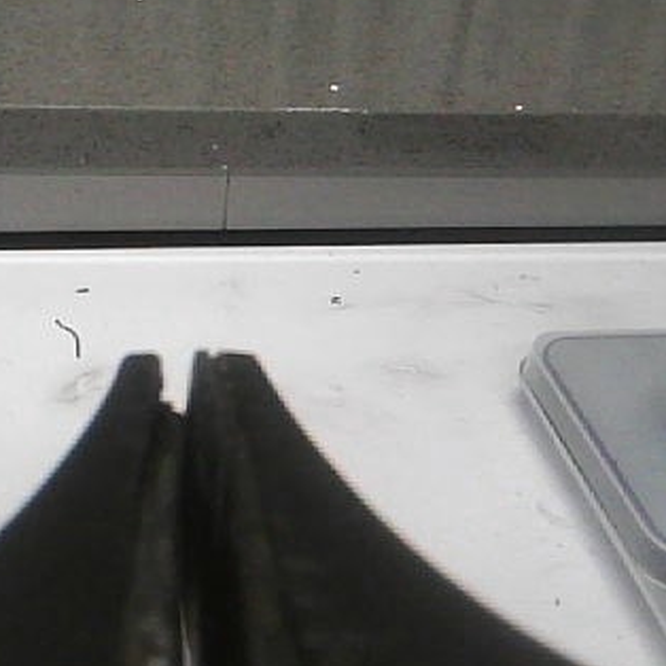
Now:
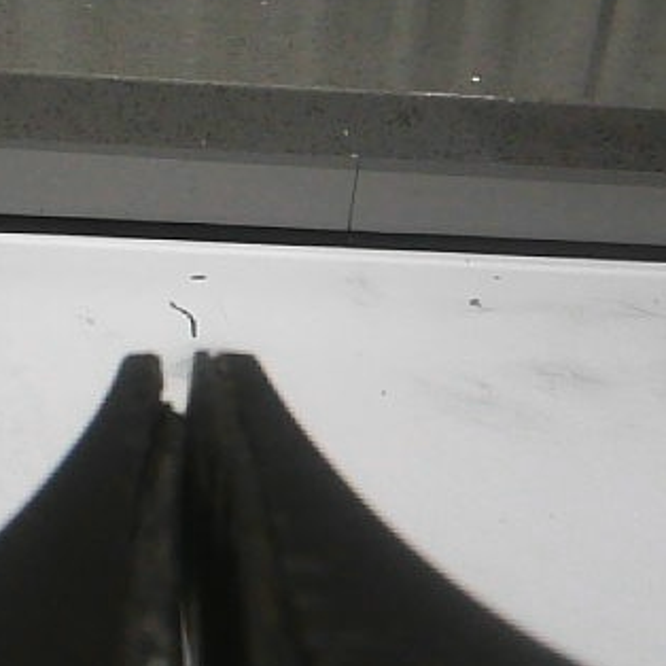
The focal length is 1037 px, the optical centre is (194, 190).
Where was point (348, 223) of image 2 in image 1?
[222, 223]
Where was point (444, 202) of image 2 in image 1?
[309, 202]
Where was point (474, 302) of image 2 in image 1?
[335, 299]
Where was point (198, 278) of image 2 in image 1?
[82, 292]
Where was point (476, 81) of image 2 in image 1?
[335, 91]
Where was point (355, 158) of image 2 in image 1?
[225, 167]
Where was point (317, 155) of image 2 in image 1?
[189, 167]
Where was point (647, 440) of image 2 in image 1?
[476, 434]
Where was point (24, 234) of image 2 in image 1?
out of view
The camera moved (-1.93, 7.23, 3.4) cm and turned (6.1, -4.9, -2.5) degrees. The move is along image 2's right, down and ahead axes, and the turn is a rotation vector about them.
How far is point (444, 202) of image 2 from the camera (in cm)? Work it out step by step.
In image 1: (309, 202)
Lens distortion: small
With the camera's turn undone = (309, 202) rotated by (-6.1, 4.9, 2.5) degrees = (398, 321)
Shift in y = 321 - 202 = 119 px
Pixels from centre = 321 - 190 = 131 px
Depth = (focal length * move down - pixels from centre * move ahead) / shift = (1037 * 7.23 - 131 * 3.4) / 119 = (7497.51 - 445.4) / 119 = 7052.11 / 119 = 59.3 cm
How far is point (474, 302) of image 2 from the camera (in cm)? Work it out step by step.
In image 1: (335, 299)
Lens distortion: small
With the camera's turn undone = (335, 299) rotated by (-6.1, 4.9, 2.5) degrees = (422, 423)
Shift in y = 423 - 302 = 121 px
Pixels from centre = 423 - 190 = 233 px
Depth = (focal length * move down - pixels from centre * move ahead) / shift = (1037 * 7.23 - 233 * 3.4) / 121 = (7497.51 - 792.2) / 121 = 6705.31 / 121 = 55.4 cm
